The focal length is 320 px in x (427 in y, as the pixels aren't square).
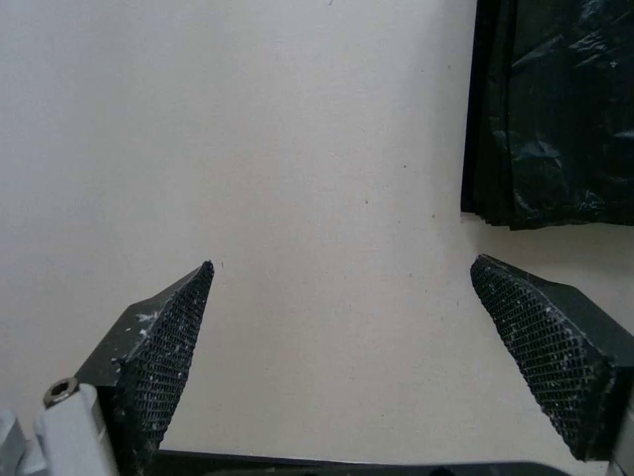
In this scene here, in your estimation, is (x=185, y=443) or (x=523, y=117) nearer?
(x=523, y=117)

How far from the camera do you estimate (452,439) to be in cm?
57.0

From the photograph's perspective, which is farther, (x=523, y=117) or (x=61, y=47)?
(x=61, y=47)

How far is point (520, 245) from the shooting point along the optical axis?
0.506 m

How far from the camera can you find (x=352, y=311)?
558mm

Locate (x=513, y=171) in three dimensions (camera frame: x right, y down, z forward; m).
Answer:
(0.262, -0.071, 0.426)

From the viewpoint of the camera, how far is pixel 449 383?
0.556m

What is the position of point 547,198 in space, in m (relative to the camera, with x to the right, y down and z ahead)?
(0.303, -0.044, 0.419)

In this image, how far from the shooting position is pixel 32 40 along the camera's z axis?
0.554m

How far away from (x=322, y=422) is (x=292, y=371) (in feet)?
0.296

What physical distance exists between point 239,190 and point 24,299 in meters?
0.495

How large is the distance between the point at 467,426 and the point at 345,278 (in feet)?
0.962

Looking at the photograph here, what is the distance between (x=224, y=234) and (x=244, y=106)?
168mm

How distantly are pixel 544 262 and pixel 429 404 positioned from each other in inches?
10.12

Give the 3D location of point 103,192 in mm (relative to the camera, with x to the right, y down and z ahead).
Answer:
(-391, -70, 585)

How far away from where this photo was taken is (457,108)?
0.483 m

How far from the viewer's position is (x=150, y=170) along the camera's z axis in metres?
0.566

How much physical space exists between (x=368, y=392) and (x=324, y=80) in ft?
1.330

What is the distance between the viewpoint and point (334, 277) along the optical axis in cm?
55.3

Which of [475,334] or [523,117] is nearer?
[523,117]

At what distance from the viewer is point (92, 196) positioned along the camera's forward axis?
0.589m
